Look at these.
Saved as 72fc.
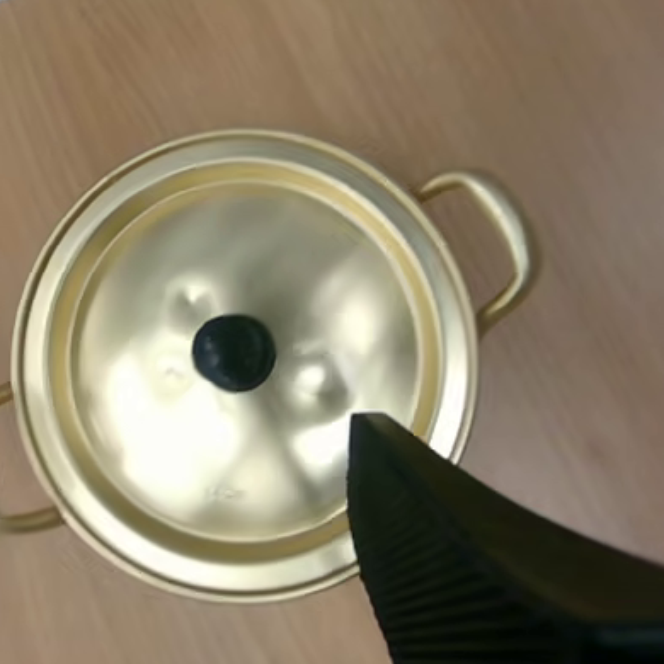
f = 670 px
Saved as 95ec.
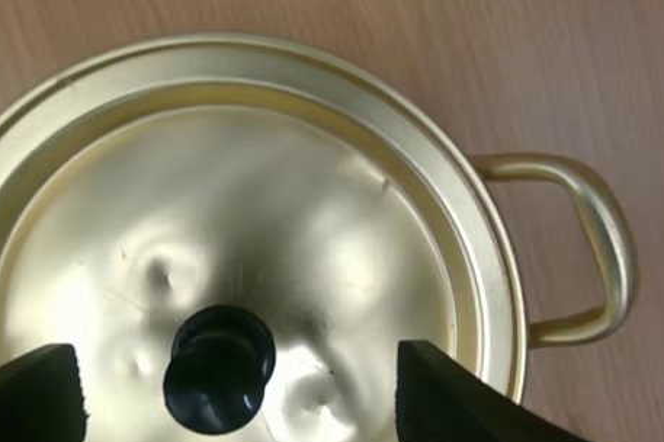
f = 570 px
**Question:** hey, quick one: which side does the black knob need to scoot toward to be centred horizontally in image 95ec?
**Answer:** Right

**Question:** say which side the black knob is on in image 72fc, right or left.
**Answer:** Left

